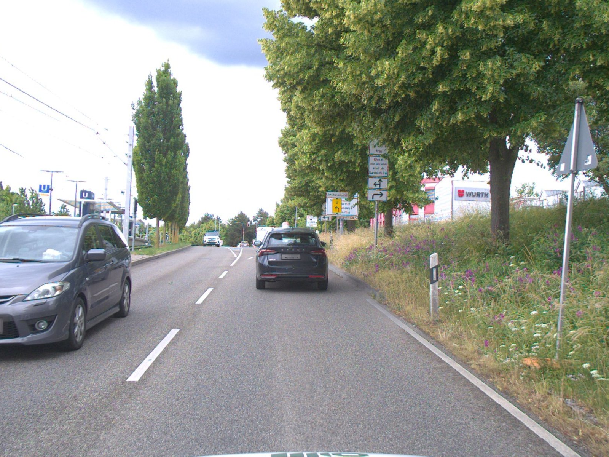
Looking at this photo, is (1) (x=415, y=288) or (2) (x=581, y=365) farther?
(1) (x=415, y=288)

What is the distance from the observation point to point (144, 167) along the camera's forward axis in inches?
1629

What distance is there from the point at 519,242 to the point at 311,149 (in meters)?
15.2

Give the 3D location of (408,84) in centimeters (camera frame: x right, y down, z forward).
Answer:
(186, -247, 1109)

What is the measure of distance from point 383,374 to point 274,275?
7.41m

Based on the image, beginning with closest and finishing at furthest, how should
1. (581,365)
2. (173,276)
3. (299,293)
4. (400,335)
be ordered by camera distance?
(581,365) → (400,335) → (299,293) → (173,276)

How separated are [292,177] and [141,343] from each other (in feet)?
122

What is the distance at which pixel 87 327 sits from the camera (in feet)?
25.6

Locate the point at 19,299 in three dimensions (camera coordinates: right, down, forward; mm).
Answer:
(-3505, 827, 7462)

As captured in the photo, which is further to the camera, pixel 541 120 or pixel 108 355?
pixel 541 120

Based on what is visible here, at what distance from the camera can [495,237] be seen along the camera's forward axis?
13.4 m

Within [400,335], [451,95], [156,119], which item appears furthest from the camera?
[156,119]

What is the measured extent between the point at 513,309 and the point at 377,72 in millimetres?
4870

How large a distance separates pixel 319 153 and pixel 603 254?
18495mm

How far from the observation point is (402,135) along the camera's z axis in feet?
42.8

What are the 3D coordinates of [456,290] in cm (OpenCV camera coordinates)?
(270, 105, 1101)

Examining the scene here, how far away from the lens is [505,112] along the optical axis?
11.2m

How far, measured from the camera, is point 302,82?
14044 millimetres

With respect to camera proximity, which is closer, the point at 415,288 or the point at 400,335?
the point at 400,335

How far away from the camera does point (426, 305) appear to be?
38.8 ft

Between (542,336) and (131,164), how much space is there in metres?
34.6

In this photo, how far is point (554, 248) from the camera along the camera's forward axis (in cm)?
1070

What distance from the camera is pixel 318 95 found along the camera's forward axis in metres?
14.0
